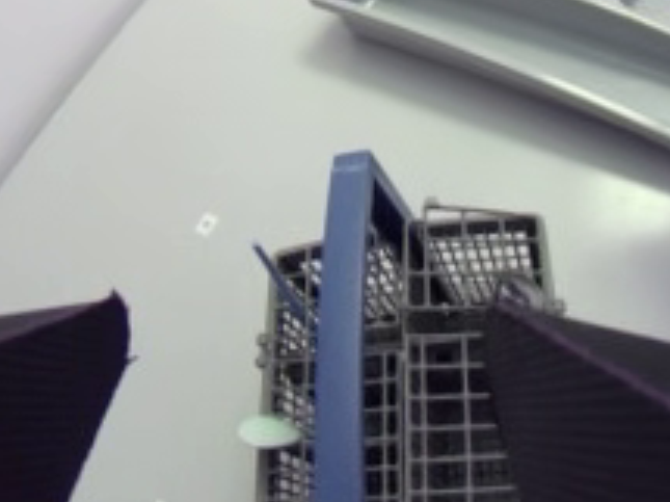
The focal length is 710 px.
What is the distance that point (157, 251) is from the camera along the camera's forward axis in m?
0.577

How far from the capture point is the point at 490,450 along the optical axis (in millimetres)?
306

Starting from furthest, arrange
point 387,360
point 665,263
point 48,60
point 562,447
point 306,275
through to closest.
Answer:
point 48,60
point 665,263
point 306,275
point 387,360
point 562,447

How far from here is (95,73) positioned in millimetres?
711

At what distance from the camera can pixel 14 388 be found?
0.075 metres

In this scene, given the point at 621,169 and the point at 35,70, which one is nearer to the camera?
the point at 621,169

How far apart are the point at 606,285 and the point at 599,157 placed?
0.099 metres

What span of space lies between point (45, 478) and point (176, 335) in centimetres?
46.2

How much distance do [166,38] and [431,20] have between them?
283 millimetres

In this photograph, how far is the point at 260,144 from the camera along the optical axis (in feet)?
1.935

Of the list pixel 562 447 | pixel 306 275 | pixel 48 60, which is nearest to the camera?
pixel 562 447

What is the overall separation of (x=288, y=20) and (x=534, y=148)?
0.281 m

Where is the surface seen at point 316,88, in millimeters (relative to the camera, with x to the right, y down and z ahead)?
(-16, -139, 597)

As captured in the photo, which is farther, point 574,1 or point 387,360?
point 574,1

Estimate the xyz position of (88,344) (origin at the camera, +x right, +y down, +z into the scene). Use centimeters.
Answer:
(-3.4, 1.4, 9.5)

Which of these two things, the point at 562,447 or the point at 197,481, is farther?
the point at 197,481

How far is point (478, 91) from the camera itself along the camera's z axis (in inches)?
21.25

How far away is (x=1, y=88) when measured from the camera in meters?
0.655

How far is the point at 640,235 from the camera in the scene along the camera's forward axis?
1.466 ft

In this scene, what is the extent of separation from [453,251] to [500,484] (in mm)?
122

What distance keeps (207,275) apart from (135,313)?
0.069m

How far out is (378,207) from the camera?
32.5 centimetres

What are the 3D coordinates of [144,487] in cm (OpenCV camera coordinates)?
(-13.7, 17.7, 48.5)
